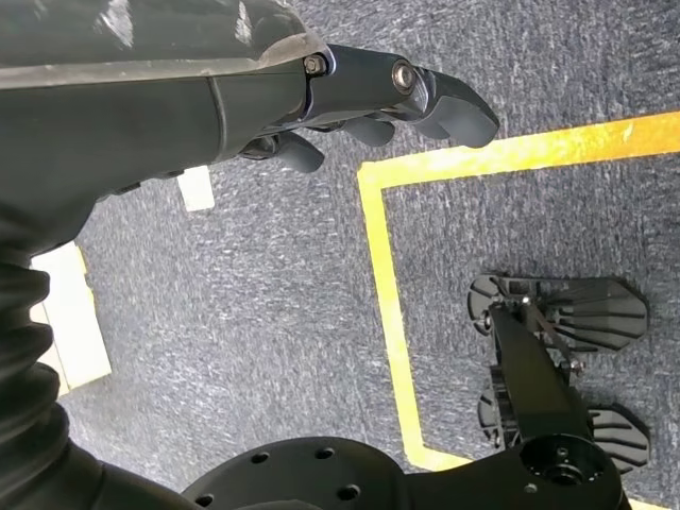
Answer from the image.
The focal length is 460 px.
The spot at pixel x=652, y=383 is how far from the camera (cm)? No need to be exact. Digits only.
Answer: 30
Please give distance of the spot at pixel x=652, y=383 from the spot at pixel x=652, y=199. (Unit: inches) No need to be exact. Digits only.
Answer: 5
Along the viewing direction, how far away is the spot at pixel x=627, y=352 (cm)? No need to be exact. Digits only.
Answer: 31
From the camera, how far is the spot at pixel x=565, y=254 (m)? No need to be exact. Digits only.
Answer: 0.32
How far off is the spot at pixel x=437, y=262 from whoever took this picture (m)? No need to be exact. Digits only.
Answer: 0.40
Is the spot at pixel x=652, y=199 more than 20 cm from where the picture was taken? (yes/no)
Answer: yes
